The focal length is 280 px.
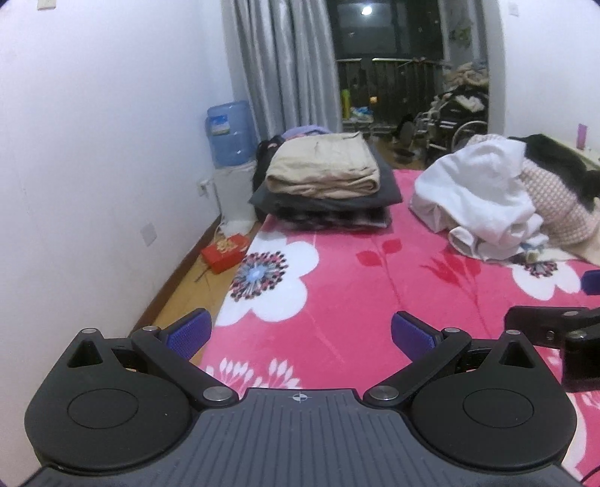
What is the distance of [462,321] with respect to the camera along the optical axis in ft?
1.142

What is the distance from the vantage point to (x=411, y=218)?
1.989ft

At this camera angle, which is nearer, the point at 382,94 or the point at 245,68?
the point at 245,68

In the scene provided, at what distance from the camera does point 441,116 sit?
6.207 ft

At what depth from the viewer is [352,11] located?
2.392 metres

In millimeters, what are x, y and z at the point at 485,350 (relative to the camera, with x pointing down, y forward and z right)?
(35, 74, 62)

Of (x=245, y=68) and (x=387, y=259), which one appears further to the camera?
(x=245, y=68)

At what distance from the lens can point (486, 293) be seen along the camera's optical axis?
1.254 ft

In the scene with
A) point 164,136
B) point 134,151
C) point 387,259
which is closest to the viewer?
point 387,259

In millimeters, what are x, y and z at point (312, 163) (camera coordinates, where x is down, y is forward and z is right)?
(-163, 536, 22)

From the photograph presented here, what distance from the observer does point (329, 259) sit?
511mm

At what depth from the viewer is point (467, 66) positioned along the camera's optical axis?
160.2 cm

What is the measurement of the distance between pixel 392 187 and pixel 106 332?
40.71 inches

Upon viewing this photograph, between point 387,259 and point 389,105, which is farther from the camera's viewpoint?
point 389,105

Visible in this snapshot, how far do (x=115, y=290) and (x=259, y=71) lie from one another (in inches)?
54.49

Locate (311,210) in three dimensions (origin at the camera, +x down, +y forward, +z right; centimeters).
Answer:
(-7.3, 57.9, 2.1)

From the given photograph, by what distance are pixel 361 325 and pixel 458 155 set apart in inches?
17.94

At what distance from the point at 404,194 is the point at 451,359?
2.271 ft

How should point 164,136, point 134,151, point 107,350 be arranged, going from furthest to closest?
point 164,136
point 134,151
point 107,350

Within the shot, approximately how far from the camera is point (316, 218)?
0.581 m

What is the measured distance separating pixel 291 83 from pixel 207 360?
1542 mm

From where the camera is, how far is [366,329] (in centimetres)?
36.6

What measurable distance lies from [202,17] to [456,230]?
1.820 meters
